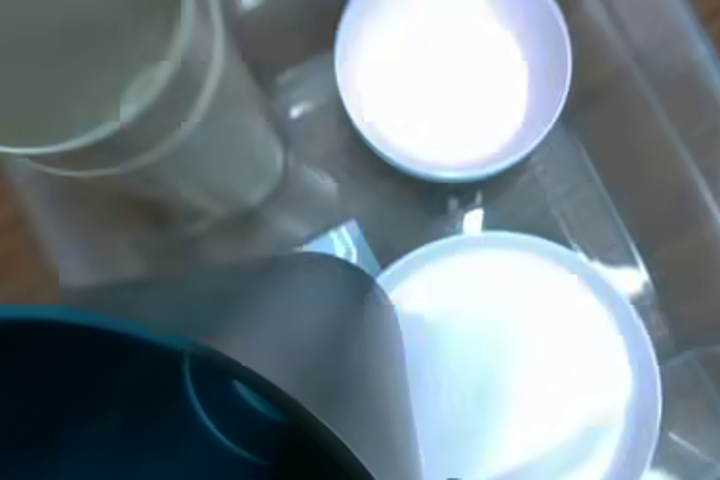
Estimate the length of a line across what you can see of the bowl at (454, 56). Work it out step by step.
True size ≈ 12.4 cm
Edge pixels: (334, 62), (572, 62)
Apparent size = 572 - 334 = 238 px
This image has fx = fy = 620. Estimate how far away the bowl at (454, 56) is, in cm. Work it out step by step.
Distance = focal length · true size / apparent size = 620 · 12.4 / 238 = 32.3 cm
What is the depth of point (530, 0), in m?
0.325
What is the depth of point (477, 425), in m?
0.366
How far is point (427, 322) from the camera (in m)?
0.360
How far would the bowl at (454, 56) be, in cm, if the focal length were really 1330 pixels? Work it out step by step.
Distance = focal length · true size / apparent size = 1330 · 12.4 / 238 = 69.3 cm
